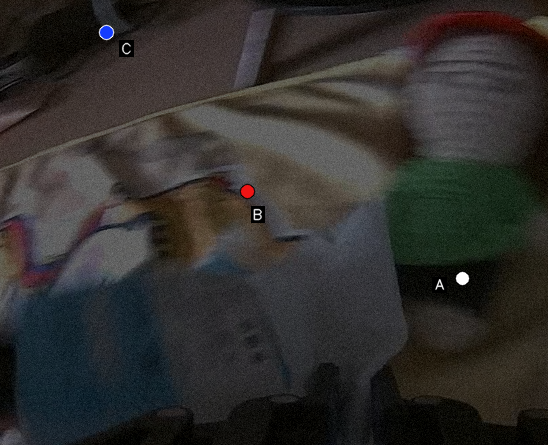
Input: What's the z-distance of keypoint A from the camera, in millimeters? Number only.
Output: 154
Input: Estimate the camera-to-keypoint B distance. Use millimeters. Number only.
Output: 252
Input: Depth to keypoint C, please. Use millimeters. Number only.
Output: 465
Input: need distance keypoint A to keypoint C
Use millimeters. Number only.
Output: 439
